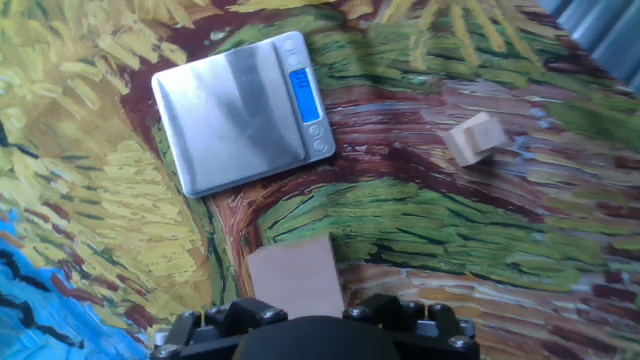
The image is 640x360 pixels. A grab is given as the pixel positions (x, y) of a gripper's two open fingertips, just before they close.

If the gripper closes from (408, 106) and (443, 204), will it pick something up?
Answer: No

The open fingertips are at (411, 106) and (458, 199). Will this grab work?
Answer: No

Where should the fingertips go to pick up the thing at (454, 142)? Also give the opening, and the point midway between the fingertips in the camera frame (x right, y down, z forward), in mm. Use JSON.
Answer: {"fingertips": [[447, 98], [497, 182]], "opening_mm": 75, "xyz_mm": [115, -28, 347]}

